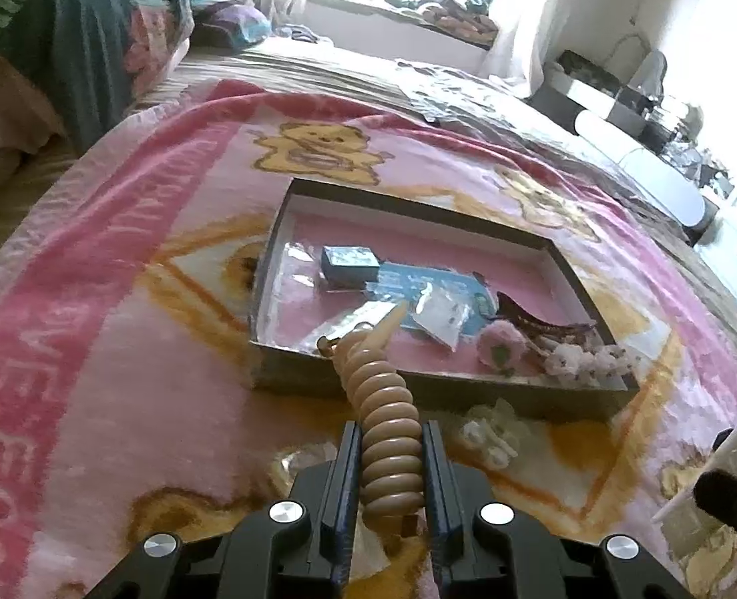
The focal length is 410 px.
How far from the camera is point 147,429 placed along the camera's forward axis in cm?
20.0

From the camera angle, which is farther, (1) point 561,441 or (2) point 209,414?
(1) point 561,441

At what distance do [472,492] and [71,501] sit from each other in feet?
0.67

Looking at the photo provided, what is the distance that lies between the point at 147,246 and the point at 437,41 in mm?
2813

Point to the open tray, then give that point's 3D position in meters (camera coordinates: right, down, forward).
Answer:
[424,392], at (0.034, 0.056, 0.243)

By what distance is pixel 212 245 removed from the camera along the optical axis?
0.34m

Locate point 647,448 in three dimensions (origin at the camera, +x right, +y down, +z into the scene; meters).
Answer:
(0.246, 0.126, 0.283)

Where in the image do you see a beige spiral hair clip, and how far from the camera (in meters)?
(384, 419), 0.114 meters

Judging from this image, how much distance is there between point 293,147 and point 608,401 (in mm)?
485

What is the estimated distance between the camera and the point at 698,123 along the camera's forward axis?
1.62 m

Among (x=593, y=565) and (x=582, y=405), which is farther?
(x=582, y=405)

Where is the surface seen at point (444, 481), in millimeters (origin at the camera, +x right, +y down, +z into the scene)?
(17, 41, 85)

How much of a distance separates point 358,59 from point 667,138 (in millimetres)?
1774

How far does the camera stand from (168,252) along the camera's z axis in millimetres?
322

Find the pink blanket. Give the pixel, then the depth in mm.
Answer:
[77, 326], 240 mm

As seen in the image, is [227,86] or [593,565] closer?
[593,565]

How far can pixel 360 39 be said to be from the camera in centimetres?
238.6

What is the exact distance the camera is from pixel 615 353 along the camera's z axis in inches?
11.67

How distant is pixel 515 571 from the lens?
5.7 cm

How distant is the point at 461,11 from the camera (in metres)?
2.29
